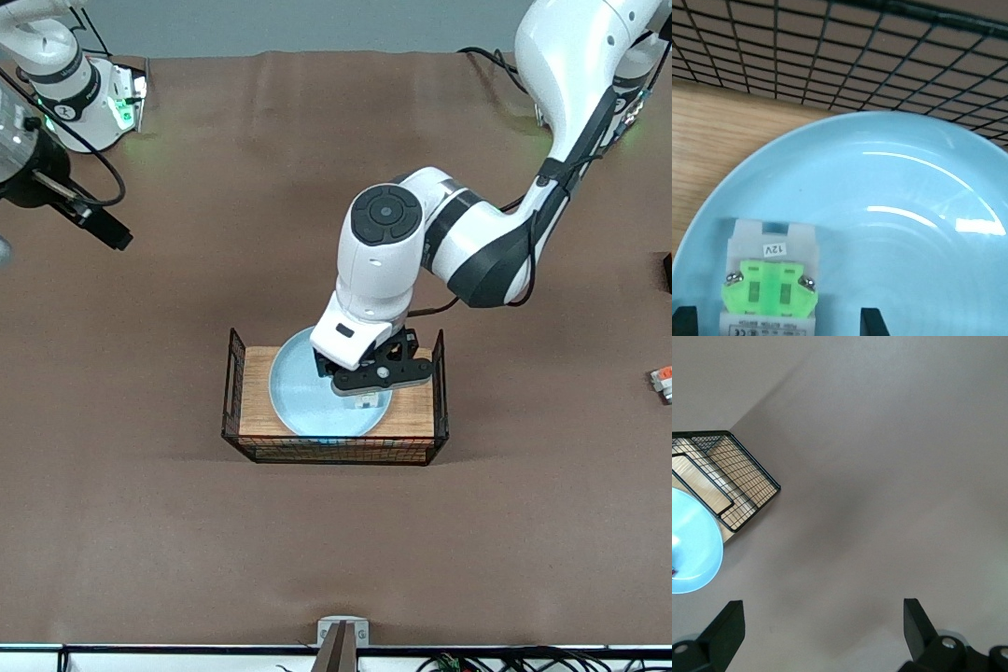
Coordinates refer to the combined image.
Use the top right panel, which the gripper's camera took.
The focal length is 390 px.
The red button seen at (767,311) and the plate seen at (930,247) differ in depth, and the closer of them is the red button.
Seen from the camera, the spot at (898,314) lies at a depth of 18.1cm.
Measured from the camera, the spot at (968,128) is 18.6cm away.
